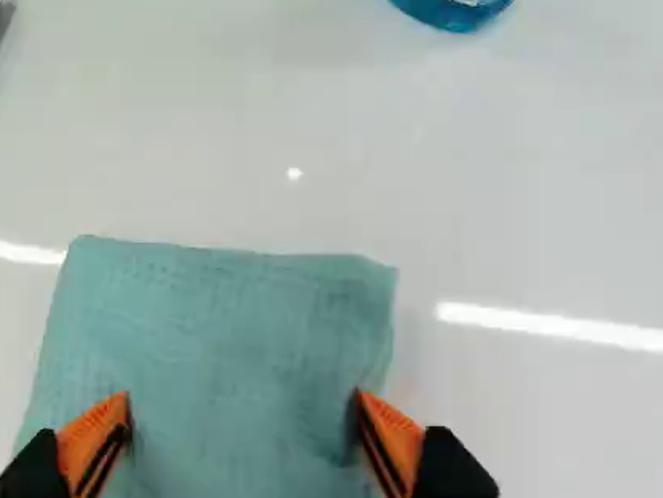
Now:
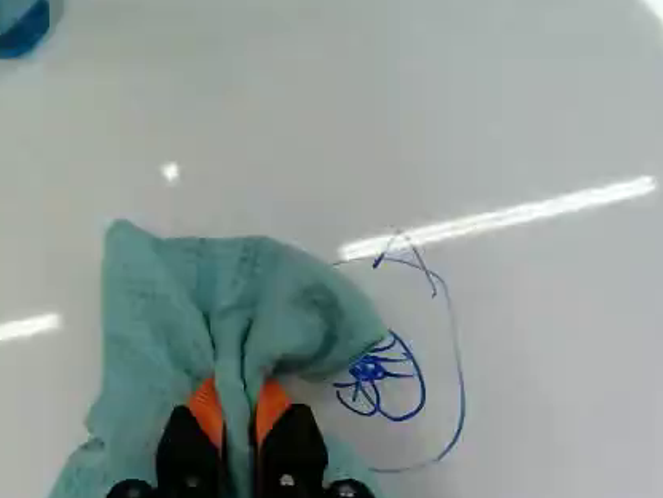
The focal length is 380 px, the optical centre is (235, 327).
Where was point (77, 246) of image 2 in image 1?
[525, 267]
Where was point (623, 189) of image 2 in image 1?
out of view
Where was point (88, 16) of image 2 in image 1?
[541, 19]
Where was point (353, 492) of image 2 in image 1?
on the gripper
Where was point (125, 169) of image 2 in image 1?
[586, 200]
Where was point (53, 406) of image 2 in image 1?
[487, 442]
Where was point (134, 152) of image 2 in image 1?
[598, 185]
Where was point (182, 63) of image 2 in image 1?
[654, 107]
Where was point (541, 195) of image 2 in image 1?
out of view
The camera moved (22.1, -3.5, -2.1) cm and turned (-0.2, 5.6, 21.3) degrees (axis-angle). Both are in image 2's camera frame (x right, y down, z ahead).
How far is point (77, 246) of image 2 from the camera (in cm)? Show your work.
In image 1: (525, 267)
Lens distortion: small
Without the rotation = (525, 267) rotated by (0.2, -5.6, -21.3) degrees = (433, 181)
Shift in x = 433 - 77 = 356 px
Pixels from centre = 433 - 235 = 198 px
Depth = (focal length * move right - pixels from centre * move ahead) / shift = (380 * 22.1 - 198 * (-2.1)) / 356 = (8398 - (-415.8)) / 356 = 8813.8 / 356 = 24.8 cm
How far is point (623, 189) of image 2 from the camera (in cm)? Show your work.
In image 1: out of view, so can't triangulate
Depth ~ 22.4 cm
